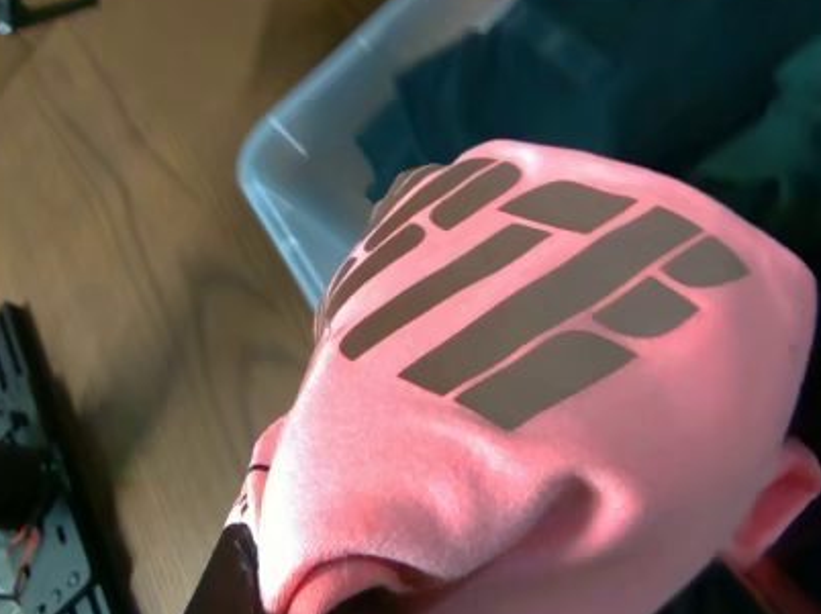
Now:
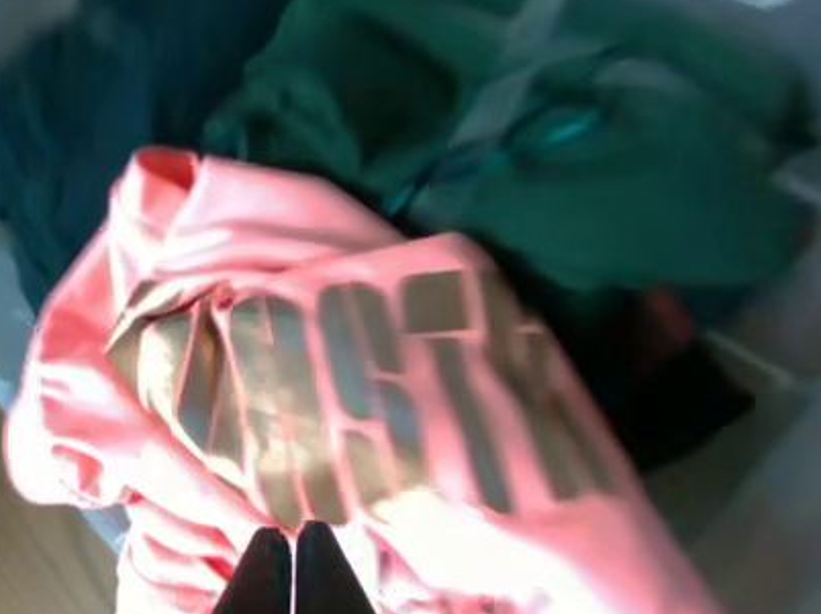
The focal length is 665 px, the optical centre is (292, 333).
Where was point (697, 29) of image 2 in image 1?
out of view
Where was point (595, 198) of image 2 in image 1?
out of view
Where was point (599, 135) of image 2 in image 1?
out of view
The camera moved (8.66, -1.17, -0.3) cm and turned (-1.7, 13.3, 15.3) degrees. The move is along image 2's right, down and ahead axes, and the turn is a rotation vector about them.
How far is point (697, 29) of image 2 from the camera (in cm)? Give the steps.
Same point in image 1: out of view, so can't triangulate
Estimated depth ≈ 19.5 cm
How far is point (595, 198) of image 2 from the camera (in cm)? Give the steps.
Same point in image 1: out of view, so can't triangulate
Estimated depth ≈ 17.8 cm
